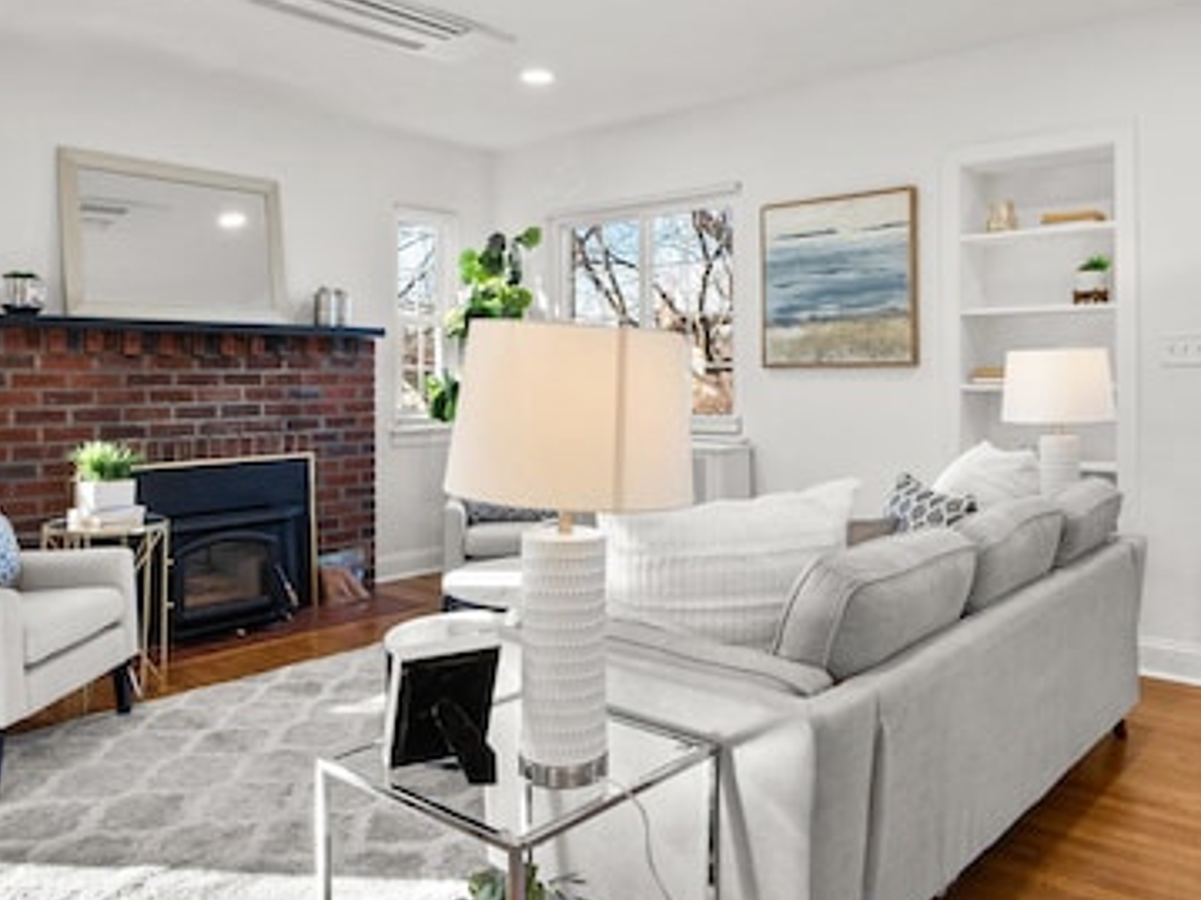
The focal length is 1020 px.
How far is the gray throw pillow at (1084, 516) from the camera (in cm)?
294.9
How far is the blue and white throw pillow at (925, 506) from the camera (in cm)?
284.8
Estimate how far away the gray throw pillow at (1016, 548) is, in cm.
243.8
